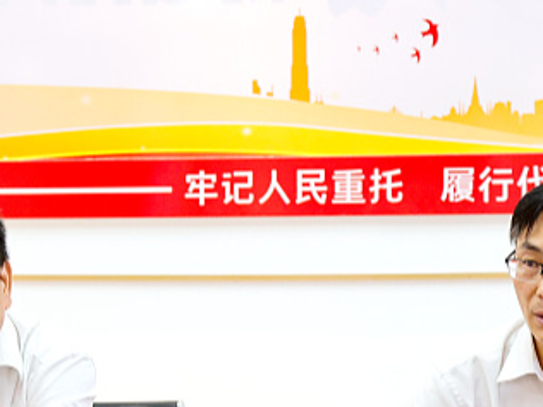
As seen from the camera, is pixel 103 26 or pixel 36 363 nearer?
pixel 36 363

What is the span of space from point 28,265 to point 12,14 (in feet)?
2.14

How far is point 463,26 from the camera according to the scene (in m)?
3.34

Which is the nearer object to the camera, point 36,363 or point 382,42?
point 36,363

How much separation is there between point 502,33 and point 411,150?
36 cm

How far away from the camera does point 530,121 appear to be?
332 cm

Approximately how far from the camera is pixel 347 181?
334 cm

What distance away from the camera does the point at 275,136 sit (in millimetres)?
3335

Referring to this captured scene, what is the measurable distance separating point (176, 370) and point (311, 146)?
0.67 metres

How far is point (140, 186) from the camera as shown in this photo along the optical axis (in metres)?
3.36

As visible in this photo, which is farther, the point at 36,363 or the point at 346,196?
the point at 346,196

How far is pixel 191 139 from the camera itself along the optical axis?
3348mm

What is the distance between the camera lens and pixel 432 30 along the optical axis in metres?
3.34

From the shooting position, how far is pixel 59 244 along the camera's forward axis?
133 inches

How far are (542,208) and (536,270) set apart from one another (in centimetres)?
12

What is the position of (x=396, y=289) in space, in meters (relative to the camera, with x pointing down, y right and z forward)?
(0.22, 0.31, 3.36)

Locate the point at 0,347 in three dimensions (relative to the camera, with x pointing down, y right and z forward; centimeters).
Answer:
(28, -52, 252)

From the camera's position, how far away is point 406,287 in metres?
3.36

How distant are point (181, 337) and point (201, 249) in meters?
0.23

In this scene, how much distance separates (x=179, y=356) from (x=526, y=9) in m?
1.22

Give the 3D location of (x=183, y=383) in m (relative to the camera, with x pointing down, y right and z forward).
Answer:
(0.46, -0.23, 3.38)
